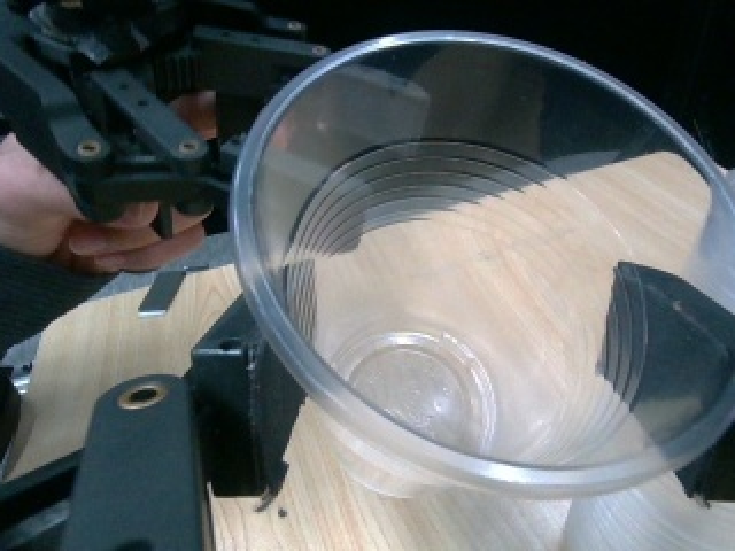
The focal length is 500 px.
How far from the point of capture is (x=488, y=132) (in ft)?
0.345

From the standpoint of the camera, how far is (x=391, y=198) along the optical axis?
0.120 metres

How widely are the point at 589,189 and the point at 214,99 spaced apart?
0.145 m

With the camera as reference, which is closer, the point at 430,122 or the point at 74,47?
the point at 430,122

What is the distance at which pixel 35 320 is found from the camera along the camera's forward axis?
0.223m

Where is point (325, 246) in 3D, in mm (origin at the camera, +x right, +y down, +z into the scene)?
(-9, -6, 111)

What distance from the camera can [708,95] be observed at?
1218 mm

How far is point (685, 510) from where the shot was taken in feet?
0.440

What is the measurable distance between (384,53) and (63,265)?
0.588 ft

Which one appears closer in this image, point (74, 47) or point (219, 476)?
point (219, 476)

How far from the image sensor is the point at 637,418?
7.6cm

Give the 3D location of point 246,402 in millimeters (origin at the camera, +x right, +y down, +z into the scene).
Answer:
(-17, 18, 72)

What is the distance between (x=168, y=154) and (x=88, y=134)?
21mm

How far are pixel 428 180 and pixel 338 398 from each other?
0.075 meters

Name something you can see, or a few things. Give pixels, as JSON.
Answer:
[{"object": "single clear plastic cup", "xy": [494, 262]}]

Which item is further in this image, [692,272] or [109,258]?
[109,258]

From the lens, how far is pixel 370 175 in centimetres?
10.9

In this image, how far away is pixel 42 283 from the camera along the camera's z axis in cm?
21.0
